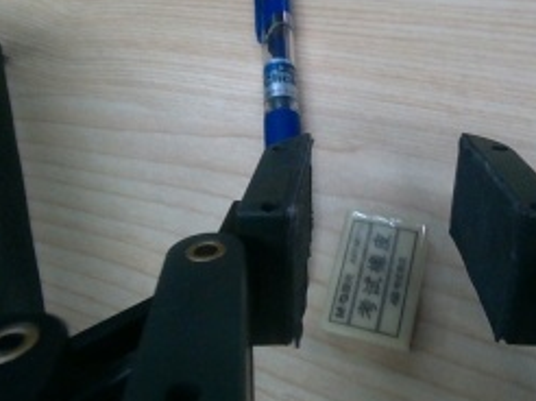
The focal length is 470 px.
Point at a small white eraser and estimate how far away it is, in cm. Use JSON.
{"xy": [371, 277], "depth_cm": 12.0}
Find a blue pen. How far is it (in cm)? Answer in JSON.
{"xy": [273, 57], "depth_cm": 16.3}
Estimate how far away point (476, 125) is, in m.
0.15
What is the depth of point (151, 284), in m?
0.14
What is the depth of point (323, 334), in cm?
12.7
